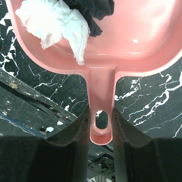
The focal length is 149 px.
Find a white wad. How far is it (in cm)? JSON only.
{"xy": [54, 19], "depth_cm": 11.5}
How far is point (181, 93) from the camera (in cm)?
22.8
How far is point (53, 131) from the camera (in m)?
0.301
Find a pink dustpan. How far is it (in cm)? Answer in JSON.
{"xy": [152, 31], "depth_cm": 13.5}
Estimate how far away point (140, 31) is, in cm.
13.6
